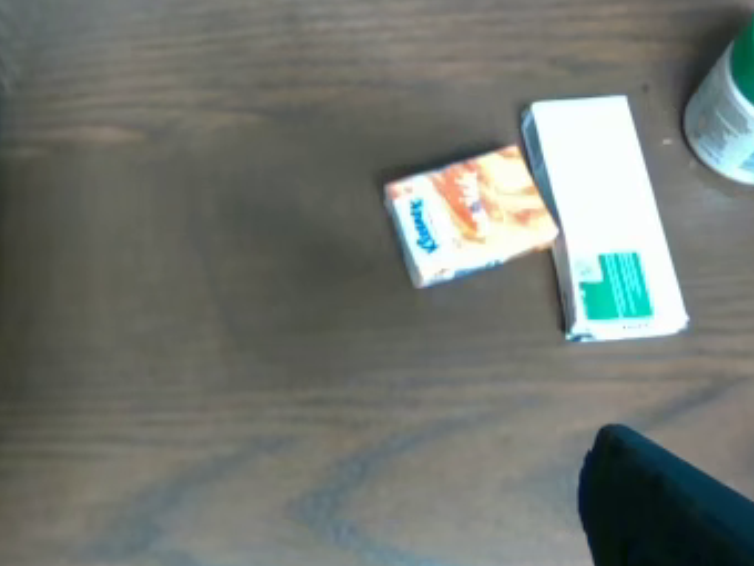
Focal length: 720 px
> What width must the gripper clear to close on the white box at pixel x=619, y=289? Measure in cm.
4.9 cm
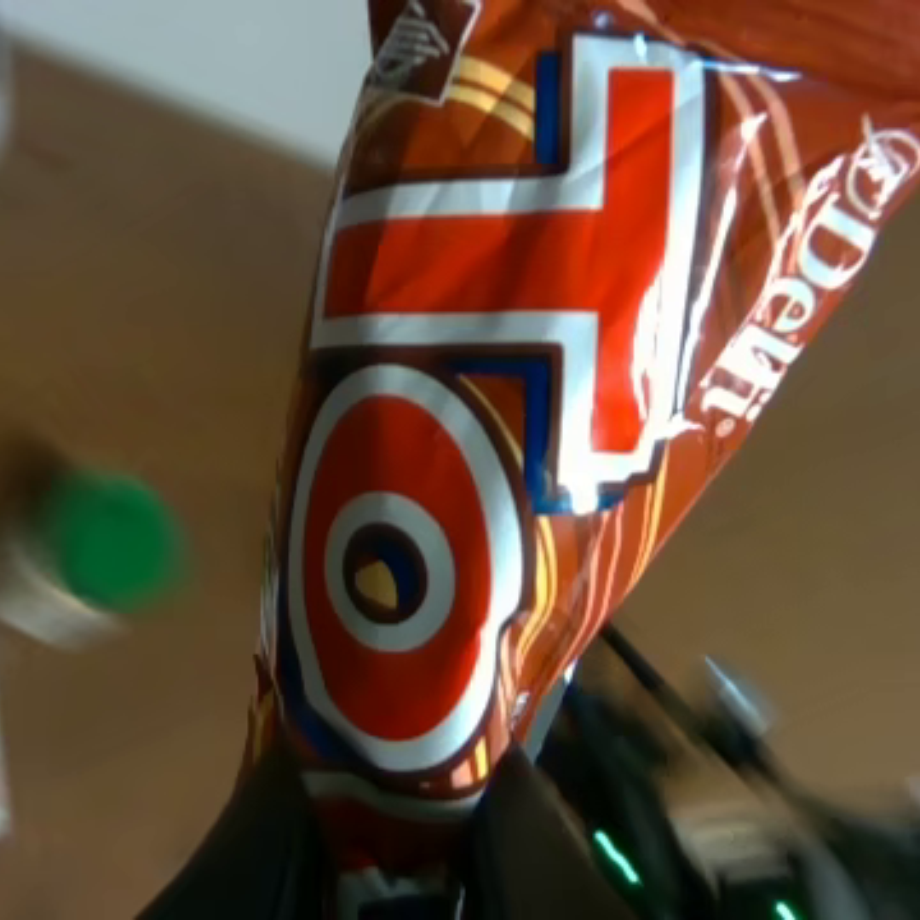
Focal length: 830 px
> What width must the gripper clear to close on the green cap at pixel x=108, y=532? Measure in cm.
7.6 cm
